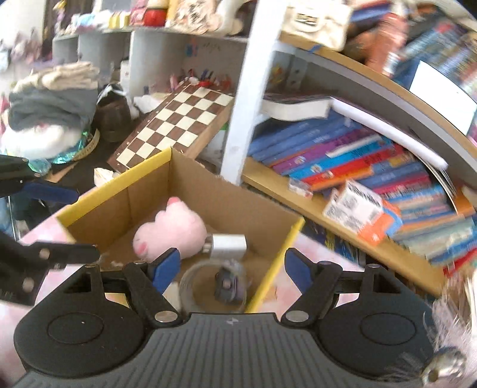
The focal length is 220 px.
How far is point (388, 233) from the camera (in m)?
0.363
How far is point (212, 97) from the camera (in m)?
0.456
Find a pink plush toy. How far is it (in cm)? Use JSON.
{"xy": [178, 226], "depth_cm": 29.7}
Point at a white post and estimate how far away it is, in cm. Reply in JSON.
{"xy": [269, 18], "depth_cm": 25.5}
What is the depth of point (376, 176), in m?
0.382
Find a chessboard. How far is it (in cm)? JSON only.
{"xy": [191, 116], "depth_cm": 43.8}
